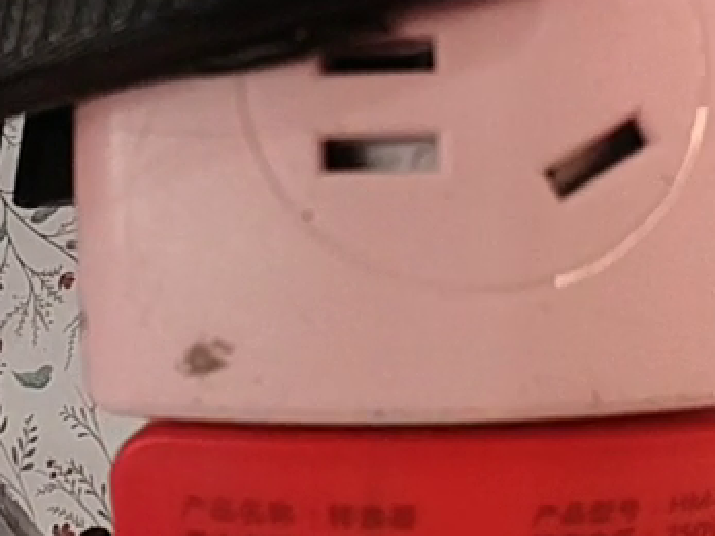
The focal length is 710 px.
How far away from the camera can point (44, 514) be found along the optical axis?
0.32 meters

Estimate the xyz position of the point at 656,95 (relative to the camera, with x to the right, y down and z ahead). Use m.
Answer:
(0.020, -0.011, 0.043)

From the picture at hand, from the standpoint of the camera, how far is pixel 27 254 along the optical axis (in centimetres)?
39.8

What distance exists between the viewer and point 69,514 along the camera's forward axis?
1.027 ft

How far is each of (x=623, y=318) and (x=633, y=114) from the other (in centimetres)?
1.4

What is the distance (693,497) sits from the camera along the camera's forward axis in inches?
1.94

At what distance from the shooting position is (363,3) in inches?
1.50

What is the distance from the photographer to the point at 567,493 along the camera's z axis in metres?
0.05

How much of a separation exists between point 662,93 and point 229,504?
4.3 cm

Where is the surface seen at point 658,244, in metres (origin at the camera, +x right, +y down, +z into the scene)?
(0.020, -0.001, 0.043)

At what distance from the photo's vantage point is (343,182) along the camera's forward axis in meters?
0.04

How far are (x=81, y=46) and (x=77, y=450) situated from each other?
335 millimetres

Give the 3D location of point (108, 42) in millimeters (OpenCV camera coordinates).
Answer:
(-14, -12, 36)

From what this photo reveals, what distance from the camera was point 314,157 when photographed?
45mm

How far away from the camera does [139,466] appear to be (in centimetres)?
5.2

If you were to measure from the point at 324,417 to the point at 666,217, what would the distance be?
2.6 cm

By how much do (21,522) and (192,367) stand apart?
336 millimetres

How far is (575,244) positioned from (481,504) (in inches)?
0.84
